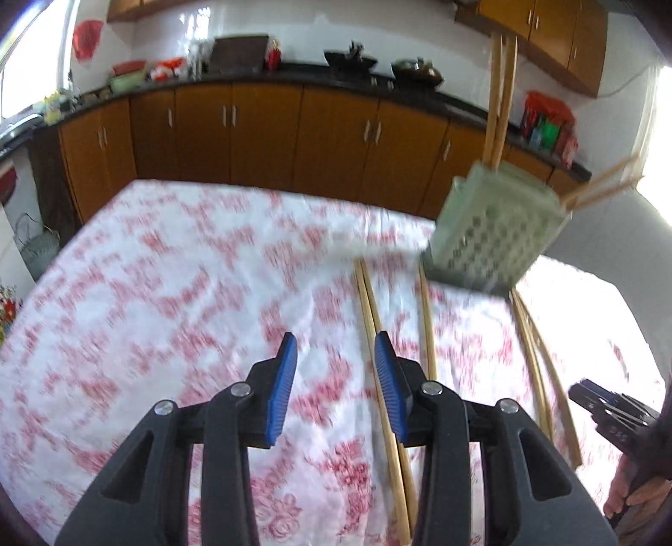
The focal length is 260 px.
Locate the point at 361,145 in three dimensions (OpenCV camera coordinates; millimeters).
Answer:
(129, -659, 1243)

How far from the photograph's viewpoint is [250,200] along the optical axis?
34.1 centimetres

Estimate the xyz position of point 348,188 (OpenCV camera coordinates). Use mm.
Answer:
(70, -473, 1422)

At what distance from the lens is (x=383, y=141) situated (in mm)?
1221

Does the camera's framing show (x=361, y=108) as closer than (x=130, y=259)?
No

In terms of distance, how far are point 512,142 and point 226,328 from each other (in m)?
1.62

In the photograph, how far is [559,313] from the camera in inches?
11.52

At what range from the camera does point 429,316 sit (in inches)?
9.55

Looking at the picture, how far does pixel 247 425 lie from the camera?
2.50 inches

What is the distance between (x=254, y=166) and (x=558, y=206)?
1446mm

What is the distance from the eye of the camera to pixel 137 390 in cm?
13.9

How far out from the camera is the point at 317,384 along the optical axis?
18.0 centimetres

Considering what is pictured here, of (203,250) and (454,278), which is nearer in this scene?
(203,250)

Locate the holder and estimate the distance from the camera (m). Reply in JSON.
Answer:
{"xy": [496, 227], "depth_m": 0.224}

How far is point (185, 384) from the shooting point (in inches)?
6.14

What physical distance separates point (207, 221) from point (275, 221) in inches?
3.41

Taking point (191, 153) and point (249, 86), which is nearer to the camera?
point (249, 86)

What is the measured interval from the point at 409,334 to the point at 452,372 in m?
0.05
